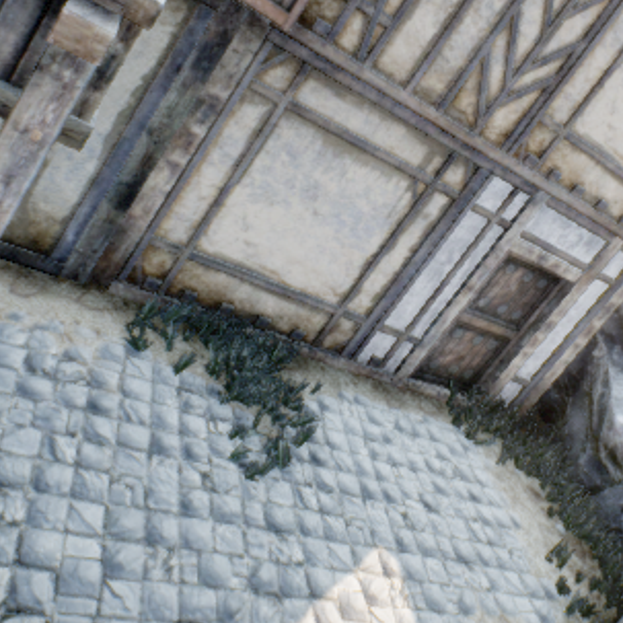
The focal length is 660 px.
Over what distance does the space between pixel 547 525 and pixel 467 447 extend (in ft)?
3.96

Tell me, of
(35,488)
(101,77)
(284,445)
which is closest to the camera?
(101,77)

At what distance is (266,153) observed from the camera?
19.9 feet

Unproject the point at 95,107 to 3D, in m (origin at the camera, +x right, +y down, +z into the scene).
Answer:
(-1.17, -1.15, 3.75)

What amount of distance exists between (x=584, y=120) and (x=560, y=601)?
15.8 feet

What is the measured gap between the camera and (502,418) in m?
8.64

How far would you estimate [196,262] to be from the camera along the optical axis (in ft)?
21.8

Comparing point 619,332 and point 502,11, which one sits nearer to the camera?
point 502,11

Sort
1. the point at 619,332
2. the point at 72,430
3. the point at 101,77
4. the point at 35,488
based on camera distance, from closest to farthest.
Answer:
the point at 101,77, the point at 35,488, the point at 72,430, the point at 619,332

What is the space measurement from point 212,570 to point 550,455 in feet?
16.5

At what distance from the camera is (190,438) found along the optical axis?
19.2 ft

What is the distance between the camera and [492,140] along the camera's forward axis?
6359 mm

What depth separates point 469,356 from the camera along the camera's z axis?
834 cm

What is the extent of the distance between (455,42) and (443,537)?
4.66 metres

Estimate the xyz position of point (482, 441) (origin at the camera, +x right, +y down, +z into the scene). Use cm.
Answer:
(211, 152, 816)

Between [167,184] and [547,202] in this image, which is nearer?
[167,184]

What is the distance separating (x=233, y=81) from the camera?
5602 mm

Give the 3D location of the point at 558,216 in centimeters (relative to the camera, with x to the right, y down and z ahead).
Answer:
(282, -106, 711)

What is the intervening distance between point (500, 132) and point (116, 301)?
407cm

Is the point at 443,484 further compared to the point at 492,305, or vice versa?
the point at 492,305

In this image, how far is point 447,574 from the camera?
6.25 metres

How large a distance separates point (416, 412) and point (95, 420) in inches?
150

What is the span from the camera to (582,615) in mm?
6781
